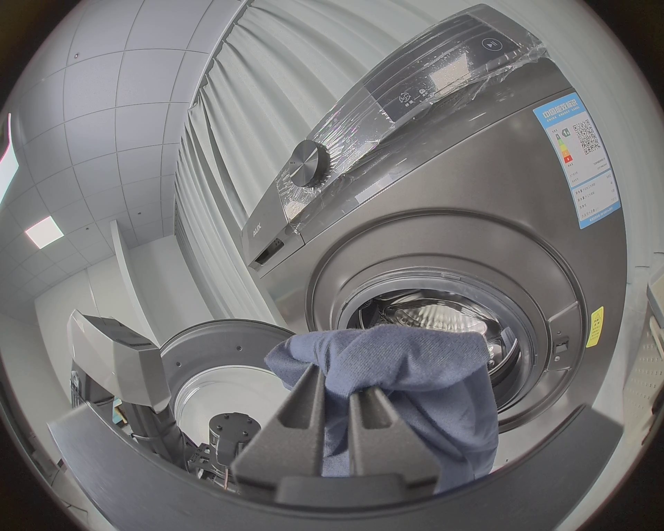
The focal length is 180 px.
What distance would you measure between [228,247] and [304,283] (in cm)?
137.0

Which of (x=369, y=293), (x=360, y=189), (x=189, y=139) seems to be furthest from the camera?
(x=189, y=139)

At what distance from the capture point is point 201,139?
1237mm

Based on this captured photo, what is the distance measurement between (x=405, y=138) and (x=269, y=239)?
26.0cm

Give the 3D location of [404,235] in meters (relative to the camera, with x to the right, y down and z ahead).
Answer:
(0.080, -0.033, 0.192)

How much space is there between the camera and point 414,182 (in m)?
0.156

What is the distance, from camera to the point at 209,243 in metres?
1.688

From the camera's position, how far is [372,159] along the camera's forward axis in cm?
16.6

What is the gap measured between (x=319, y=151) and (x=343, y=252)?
0.133 meters

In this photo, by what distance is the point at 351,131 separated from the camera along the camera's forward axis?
0.544ft

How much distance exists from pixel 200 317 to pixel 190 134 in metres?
3.423

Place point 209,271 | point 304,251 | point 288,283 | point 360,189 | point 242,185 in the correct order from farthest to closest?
point 209,271 > point 242,185 > point 288,283 > point 304,251 > point 360,189

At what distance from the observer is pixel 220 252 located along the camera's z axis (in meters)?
1.549

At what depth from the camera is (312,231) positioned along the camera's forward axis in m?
0.256

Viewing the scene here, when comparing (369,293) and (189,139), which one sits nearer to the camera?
(369,293)

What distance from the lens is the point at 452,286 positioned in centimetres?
17.3

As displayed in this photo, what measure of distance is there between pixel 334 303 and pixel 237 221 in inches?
51.17

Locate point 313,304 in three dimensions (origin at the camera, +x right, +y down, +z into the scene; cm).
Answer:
(-3.7, 7.8, 34.4)

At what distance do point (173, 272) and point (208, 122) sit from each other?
3477 mm

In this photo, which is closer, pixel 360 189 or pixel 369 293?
pixel 360 189

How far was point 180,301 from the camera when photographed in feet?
10.120

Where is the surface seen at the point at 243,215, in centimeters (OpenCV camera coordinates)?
(-67.8, -37.1, 125.6)

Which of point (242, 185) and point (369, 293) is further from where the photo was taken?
point (242, 185)
